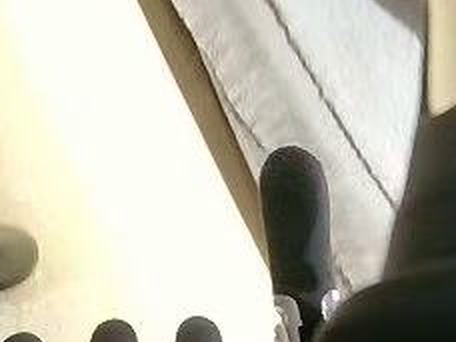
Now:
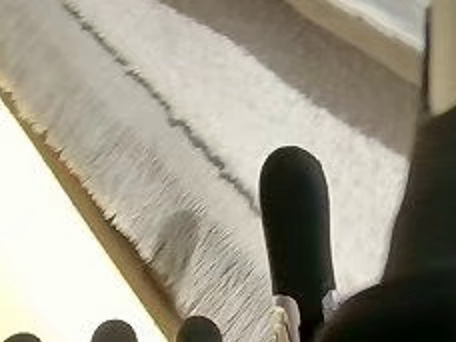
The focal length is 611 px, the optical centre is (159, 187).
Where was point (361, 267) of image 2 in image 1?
[333, 64]
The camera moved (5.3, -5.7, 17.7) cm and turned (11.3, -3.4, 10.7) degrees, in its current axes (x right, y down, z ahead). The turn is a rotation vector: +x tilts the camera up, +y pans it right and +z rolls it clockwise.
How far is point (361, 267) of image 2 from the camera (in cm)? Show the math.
Same point in image 1: (333, 64)
Lens distortion: small
Without the rotation = (333, 64) rotated by (-11.3, 3.4, -10.7) degrees = (353, 151)
Disparity in y = 151 - 267 = -116 px
Pixels from centre = 151 - 187 = -36 px
Depth = (focal length * move down - pixels from centre * move ahead) / disparity = (611 * (-5.7) - (-36) * 17.7) / (-116) = (-3482.7 - (-637.2)) / (-116) = -2845.5 / (-116) = 24.5 cm
